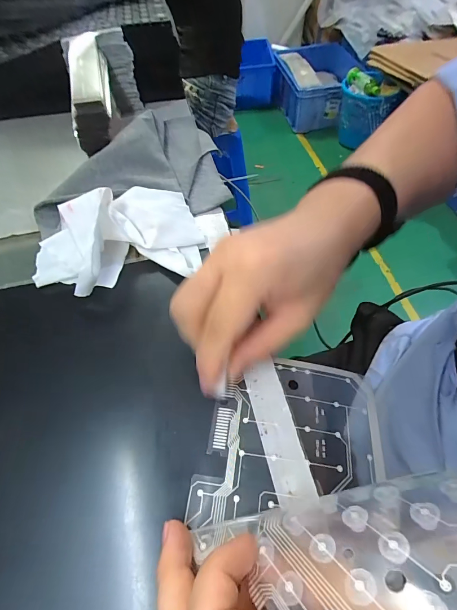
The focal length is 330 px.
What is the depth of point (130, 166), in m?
0.322
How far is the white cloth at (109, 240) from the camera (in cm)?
26.7
